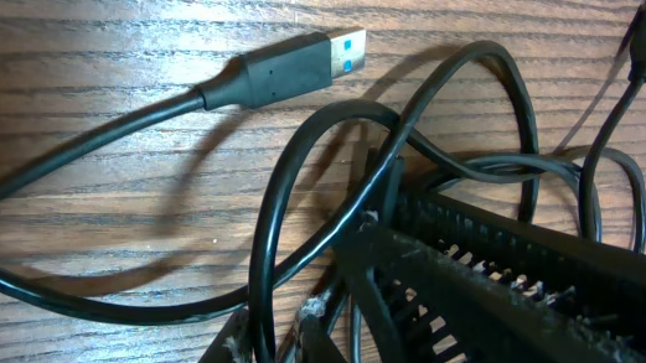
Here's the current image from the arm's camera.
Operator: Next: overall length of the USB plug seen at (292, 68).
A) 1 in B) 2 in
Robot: B) 2 in
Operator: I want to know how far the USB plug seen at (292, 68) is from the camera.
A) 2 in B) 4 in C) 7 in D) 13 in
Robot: B) 4 in
